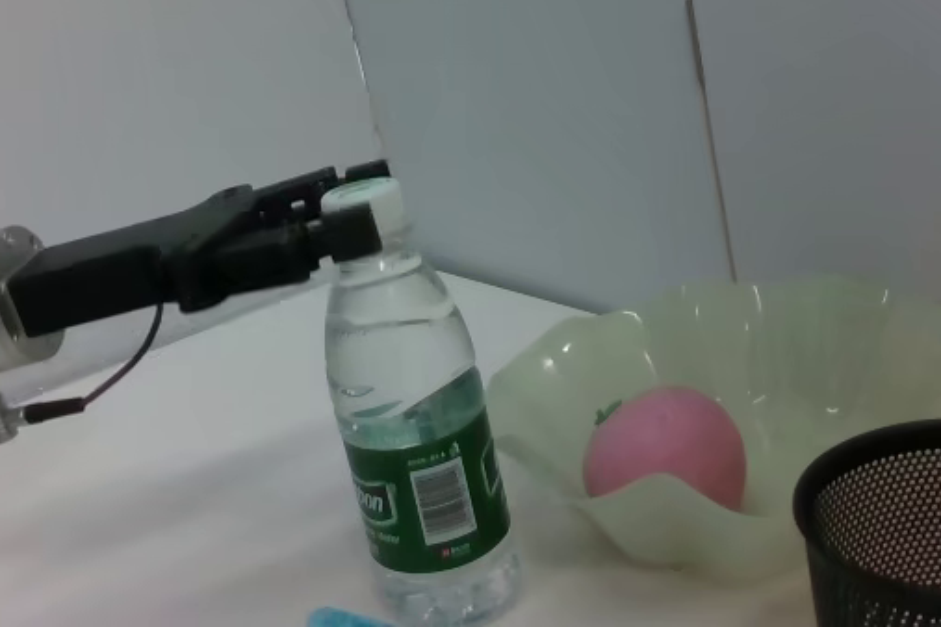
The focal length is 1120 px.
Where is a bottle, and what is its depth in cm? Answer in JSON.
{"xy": [405, 381], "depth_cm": 41.4}
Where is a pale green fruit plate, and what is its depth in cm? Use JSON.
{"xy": [813, 362], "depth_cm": 53.8}
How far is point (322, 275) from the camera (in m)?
0.955
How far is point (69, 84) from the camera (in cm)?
82.8
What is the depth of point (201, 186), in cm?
88.9
